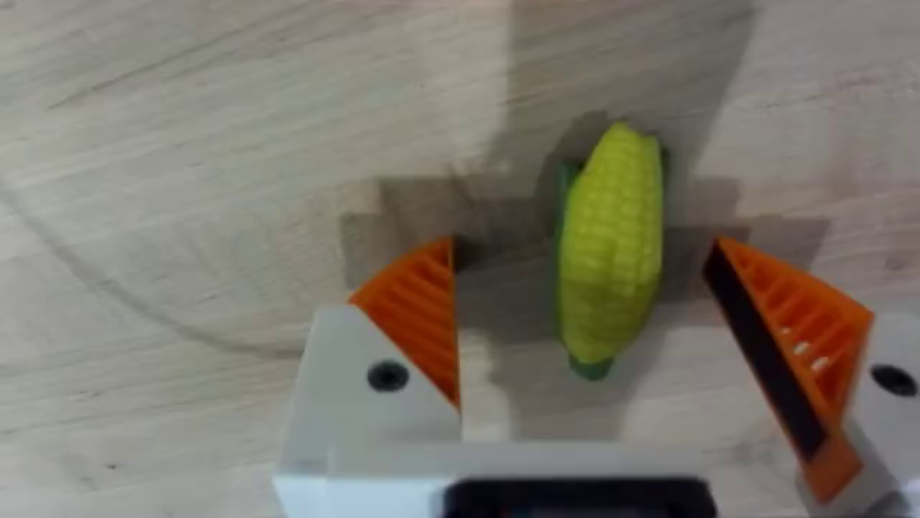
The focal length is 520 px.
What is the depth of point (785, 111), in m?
0.175
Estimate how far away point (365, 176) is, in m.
0.183
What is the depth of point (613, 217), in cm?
16.3
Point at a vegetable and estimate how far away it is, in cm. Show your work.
Position in the image: (611, 245)
Endpoints: (557, 251), (663, 251)
Apparent size = 663 − 557 = 106 px
Real size ≈ 3.4 cm
Depth = focal length × real size / apparent size = 520 × 3.4 / 106 = 16.7 cm
